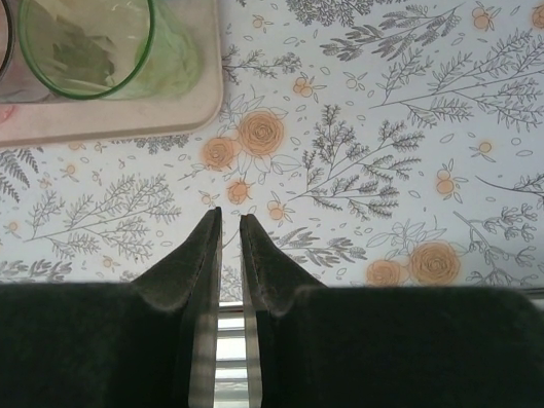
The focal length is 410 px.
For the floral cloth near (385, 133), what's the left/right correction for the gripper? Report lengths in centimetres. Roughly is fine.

12 cm right.

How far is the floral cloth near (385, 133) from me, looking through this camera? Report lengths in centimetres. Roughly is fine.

~33 cm.

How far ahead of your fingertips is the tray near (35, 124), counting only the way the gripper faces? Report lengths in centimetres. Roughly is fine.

~20 cm.

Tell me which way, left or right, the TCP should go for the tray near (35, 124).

Left.

